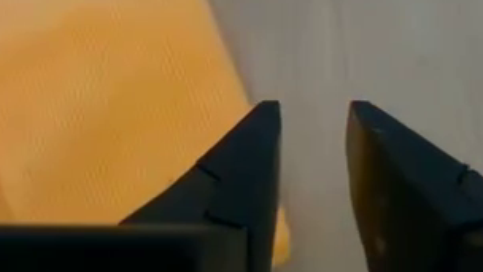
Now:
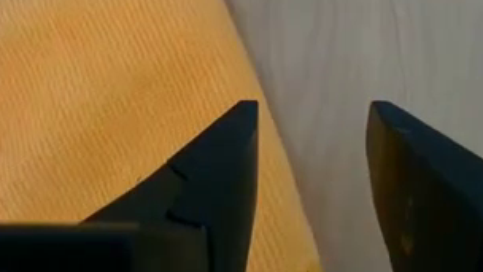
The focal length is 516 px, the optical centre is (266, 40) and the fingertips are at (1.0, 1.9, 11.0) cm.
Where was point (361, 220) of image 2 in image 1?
[332, 208]
